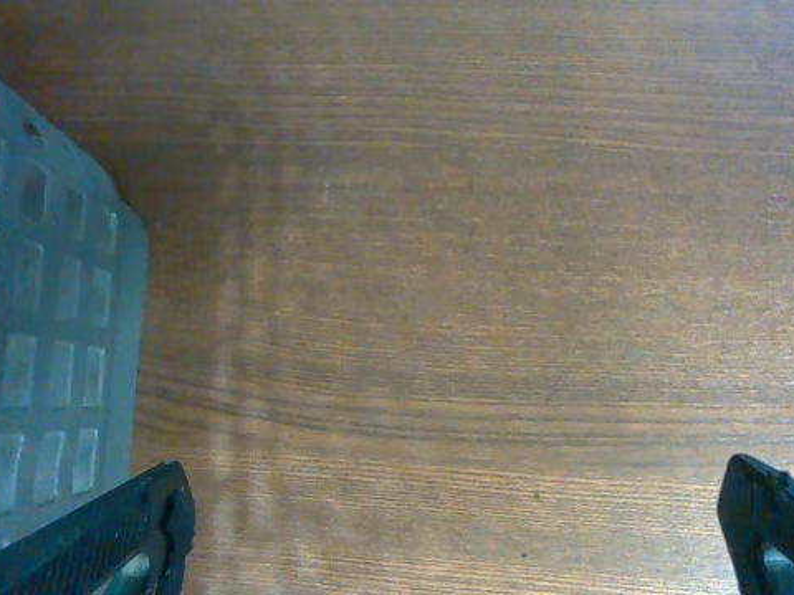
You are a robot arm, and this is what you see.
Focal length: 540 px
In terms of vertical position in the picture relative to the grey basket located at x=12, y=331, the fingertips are further down.
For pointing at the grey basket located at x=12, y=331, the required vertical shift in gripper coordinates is down.
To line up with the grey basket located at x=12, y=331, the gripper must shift left.
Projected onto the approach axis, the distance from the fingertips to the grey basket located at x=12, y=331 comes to 10.4 centimetres.
